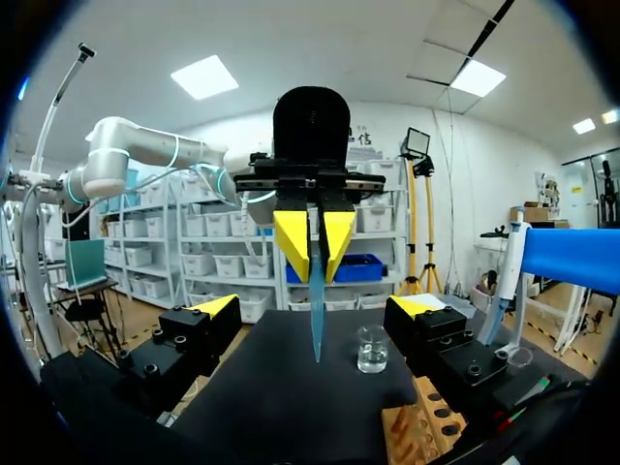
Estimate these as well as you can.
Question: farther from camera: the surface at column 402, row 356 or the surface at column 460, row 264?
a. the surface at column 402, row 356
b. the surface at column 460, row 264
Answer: b

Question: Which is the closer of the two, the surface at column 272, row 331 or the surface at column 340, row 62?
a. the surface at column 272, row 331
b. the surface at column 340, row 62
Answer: a

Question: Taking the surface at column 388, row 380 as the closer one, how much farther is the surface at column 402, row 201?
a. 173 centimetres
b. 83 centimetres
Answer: a

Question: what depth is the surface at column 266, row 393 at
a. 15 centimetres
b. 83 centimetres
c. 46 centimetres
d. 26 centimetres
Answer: d

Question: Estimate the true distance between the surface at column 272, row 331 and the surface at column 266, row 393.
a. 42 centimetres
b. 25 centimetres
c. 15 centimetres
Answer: b

